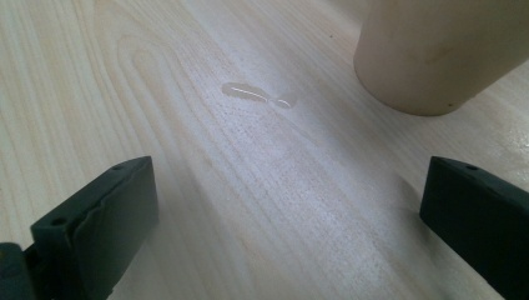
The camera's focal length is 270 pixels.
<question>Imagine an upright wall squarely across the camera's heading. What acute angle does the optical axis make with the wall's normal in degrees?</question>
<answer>63 deg</answer>
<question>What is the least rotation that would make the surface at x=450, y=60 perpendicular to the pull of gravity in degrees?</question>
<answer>86 deg</answer>
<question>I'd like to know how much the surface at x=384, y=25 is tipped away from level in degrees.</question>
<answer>87 deg</answer>
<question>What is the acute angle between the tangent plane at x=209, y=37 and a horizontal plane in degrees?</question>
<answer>0 deg</answer>
